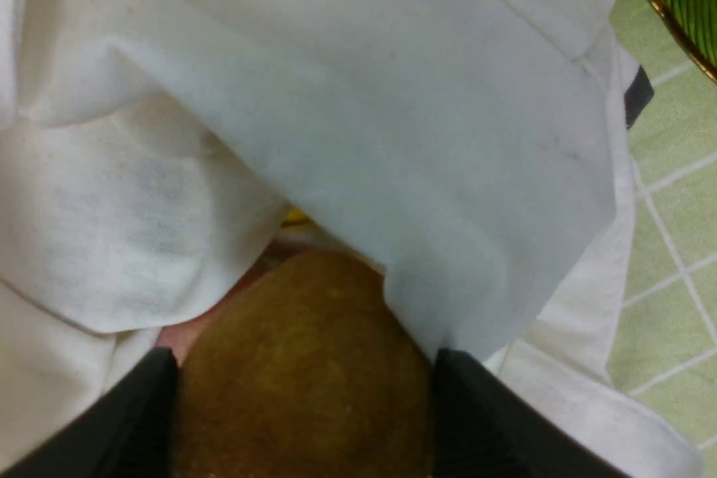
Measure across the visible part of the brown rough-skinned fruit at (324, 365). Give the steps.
Real span ~ 4.4 cm
Edge pixels: (183, 365), (428, 365)
Span in pixels = 428 - 183 = 245 px
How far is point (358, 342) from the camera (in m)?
0.10
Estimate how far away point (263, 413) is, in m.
0.10
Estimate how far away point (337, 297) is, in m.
0.11
